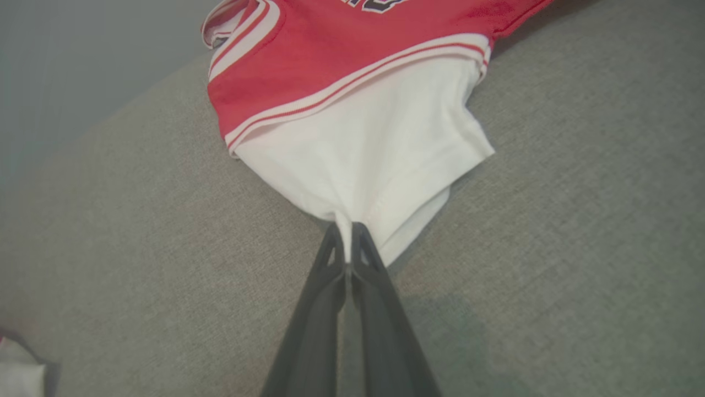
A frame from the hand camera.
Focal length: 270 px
Point (452, 89) lies at roughly 13.6 cm from the camera.
Point (424, 326) lies at roughly 11.4 cm from the camera.
Point (188, 352) lies at roughly 12.8 cm from the camera.
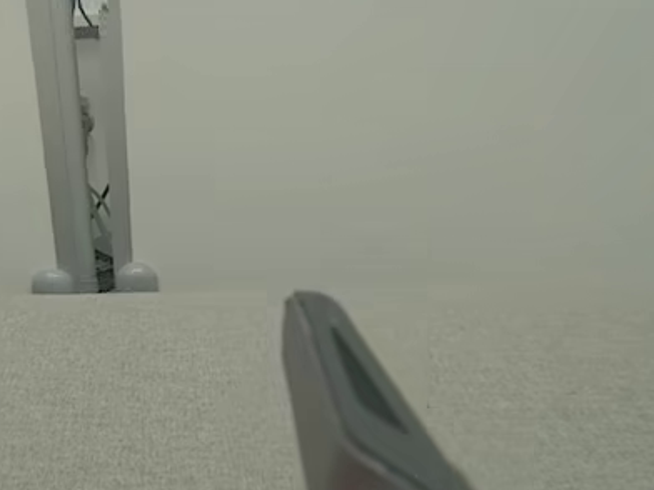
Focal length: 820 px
Point (462, 92) lies at roughly 72.4 cm from the camera.
Point (477, 432) lies at roughly 34.8 cm from the camera.
Point (25, 444) lies at roughly 30.6 cm from the camera.
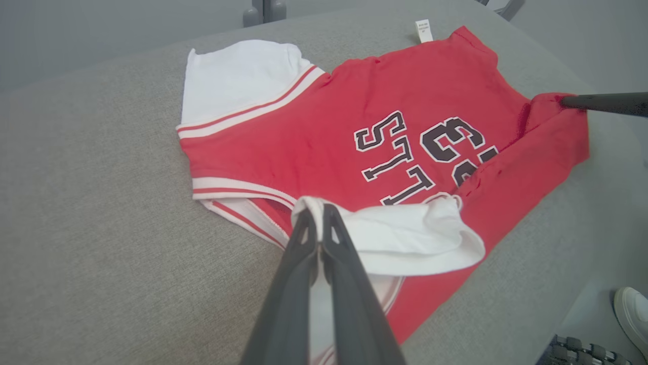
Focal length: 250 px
Point (481, 67) lies at roughly 34.6 cm from the camera.
Point (478, 147) lies at roughly 27.3 cm from the camera.
Point (127, 244) lies at roughly 17.2 cm from the camera.
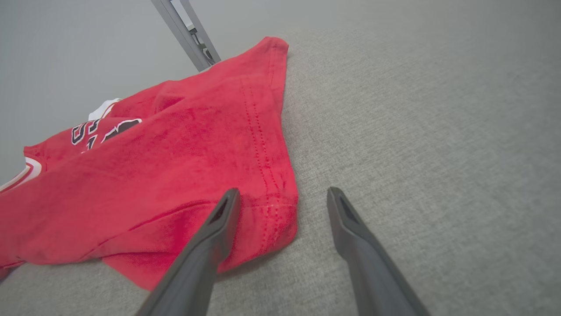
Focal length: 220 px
Point (466, 305) lies at roughly 6.7 cm from the camera.
Point (519, 183) lies at roughly 8.1 cm from the camera.
Point (177, 166) lies at roughly 13.8 cm from the camera.
